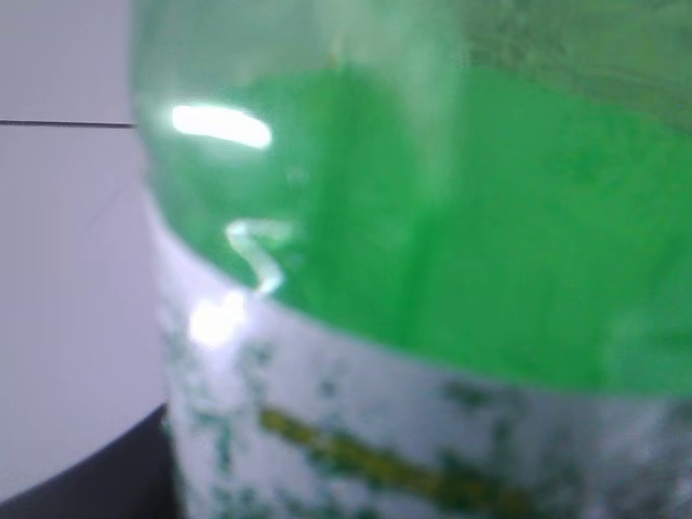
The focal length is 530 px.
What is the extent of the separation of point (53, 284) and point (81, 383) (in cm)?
8.8

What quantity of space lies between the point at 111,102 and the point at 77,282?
0.447 ft

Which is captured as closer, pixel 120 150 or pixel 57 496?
pixel 57 496

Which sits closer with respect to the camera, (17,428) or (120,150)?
(120,150)

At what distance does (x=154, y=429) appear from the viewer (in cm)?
8.2

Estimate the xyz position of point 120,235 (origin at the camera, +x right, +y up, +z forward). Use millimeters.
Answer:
(-166, 6, 388)

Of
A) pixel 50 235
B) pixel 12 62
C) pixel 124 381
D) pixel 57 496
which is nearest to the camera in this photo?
pixel 57 496

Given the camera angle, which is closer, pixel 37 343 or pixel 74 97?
pixel 74 97

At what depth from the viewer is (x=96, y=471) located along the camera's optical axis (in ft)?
0.232

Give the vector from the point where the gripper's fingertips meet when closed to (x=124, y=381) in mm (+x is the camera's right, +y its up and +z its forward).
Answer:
(-183, -79, 312)

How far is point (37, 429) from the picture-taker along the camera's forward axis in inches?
16.68

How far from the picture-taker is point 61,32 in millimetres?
337

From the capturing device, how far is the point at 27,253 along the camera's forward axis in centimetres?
38.2

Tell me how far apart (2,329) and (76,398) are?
8.0 cm

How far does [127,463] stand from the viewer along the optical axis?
7.3cm

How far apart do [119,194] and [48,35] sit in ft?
0.354

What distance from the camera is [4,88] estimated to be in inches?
13.55

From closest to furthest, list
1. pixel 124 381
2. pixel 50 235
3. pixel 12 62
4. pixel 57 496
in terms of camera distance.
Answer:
1. pixel 57 496
2. pixel 12 62
3. pixel 50 235
4. pixel 124 381

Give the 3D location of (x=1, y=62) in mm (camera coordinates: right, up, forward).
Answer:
(-220, 115, 338)

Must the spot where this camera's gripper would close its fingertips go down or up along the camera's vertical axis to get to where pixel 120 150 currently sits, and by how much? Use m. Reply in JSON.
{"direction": "up", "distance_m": 0.096}

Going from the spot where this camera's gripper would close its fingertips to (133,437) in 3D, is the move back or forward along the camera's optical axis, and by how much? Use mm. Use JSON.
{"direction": "back", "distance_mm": 40}

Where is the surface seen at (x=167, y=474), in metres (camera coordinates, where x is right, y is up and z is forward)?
(-0.024, -0.031, 0.071)

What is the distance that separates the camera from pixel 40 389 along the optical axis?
0.421 m

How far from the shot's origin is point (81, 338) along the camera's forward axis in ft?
1.355

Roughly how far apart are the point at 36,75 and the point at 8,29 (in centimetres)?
3.0

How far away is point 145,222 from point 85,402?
165 millimetres

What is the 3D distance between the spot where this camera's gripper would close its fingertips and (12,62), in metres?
0.341
